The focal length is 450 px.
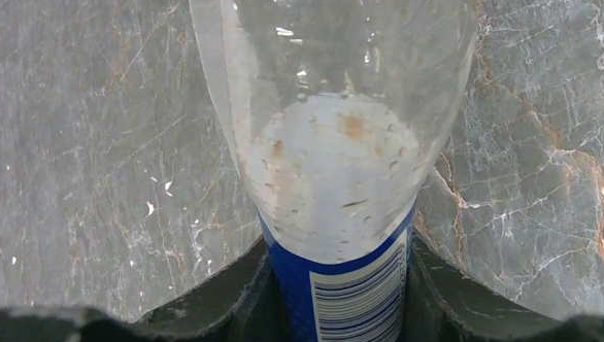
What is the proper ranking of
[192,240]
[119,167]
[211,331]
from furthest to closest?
1. [119,167]
2. [192,240]
3. [211,331]

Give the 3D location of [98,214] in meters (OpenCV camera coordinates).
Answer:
(-0.170, 0.037, 0.395)

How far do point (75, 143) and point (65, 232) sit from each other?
0.263 feet

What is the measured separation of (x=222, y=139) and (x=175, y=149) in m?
0.047

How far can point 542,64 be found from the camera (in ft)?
0.674

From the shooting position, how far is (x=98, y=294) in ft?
1.253

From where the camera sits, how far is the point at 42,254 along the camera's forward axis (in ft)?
1.432

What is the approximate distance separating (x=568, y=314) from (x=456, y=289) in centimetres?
14.0

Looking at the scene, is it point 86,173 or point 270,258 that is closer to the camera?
point 270,258

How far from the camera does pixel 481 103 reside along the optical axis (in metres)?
0.220

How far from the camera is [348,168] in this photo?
7.8cm

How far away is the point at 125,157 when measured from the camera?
0.383 m

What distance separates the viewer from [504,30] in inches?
8.58

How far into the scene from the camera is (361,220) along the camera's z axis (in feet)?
0.265

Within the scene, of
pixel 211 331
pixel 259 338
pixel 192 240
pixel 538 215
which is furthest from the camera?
pixel 192 240

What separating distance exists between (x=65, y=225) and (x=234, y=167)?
0.670ft

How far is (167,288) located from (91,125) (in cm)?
17.5

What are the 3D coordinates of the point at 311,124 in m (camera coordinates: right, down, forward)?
(0.002, -0.008, 0.079)

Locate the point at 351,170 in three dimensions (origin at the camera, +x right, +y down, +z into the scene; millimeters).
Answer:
(9, 0, 78)

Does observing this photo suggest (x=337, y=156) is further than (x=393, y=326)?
No

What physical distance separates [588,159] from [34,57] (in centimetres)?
51.7

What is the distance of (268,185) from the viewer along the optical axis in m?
0.084

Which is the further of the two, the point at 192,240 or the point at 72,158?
the point at 72,158
